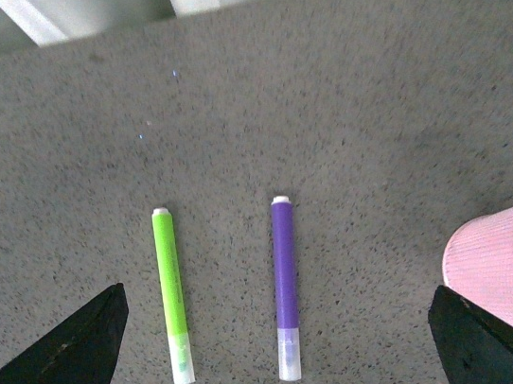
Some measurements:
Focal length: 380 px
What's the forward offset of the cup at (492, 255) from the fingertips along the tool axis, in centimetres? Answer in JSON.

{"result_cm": 9.3}

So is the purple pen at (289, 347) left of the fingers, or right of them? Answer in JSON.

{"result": "right"}

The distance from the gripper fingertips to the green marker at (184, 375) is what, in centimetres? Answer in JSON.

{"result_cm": 19.6}

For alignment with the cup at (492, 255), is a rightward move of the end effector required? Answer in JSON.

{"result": true}

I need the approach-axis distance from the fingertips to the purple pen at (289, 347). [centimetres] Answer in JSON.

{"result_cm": 10.9}

